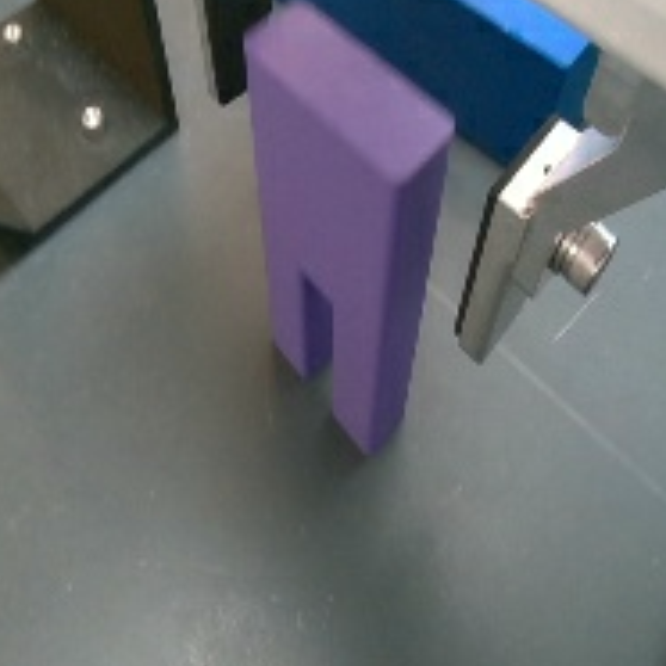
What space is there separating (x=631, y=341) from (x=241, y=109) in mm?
192

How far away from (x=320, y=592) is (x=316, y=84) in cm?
11.6

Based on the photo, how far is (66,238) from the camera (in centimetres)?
23.7

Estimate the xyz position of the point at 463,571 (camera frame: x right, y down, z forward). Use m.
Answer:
(0.041, 0.057, 0.181)

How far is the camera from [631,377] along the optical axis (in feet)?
0.696

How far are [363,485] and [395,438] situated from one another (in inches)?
0.69

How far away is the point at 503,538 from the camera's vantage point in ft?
0.610

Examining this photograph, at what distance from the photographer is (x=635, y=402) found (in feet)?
0.682

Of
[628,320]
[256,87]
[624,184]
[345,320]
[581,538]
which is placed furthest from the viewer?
[628,320]

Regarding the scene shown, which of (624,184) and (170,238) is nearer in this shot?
(624,184)

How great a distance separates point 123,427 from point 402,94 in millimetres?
135

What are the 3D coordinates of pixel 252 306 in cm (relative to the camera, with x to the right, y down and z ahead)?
(-3.2, -0.8, 22.3)

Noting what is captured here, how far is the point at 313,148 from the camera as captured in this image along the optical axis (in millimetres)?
132

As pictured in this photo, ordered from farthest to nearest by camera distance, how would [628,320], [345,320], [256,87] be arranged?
[628,320], [345,320], [256,87]

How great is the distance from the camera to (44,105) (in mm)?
263

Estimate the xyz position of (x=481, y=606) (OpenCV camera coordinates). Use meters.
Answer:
(0.046, 0.063, 0.177)

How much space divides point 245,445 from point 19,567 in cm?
7.7

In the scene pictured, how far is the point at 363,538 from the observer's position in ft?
0.607

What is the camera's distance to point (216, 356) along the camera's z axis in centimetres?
21.3

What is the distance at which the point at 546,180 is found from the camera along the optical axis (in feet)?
0.352

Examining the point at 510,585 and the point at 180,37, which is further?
the point at 180,37

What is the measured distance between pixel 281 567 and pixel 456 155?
0.162 metres

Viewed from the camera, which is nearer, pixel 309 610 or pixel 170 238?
pixel 309 610
